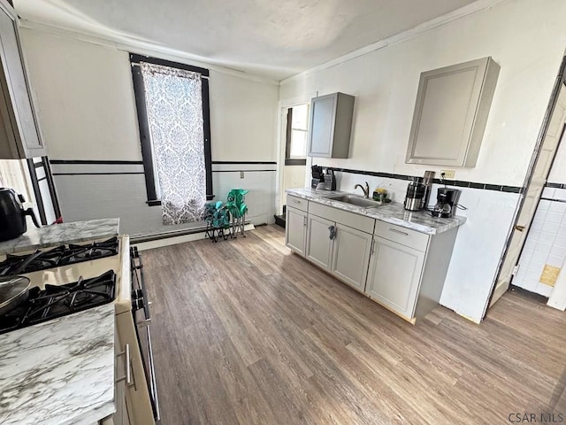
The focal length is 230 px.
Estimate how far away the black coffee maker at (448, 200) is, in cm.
200.2
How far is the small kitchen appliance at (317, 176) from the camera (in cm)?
325.6
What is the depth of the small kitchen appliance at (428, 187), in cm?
216.6
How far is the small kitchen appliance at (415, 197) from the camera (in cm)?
216.2
